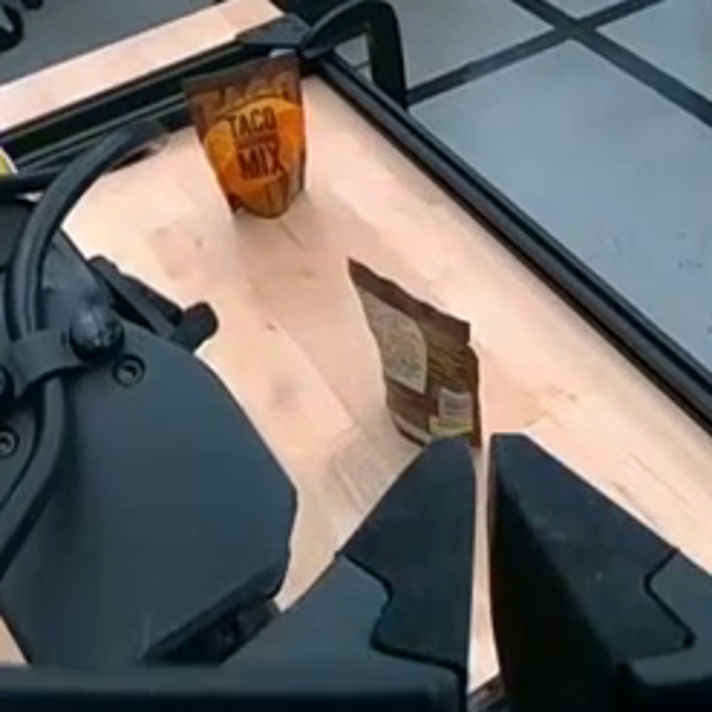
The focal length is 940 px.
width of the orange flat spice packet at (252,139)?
It measures about 0.071 metres.
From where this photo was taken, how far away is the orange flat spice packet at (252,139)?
Close to 0.658 metres.
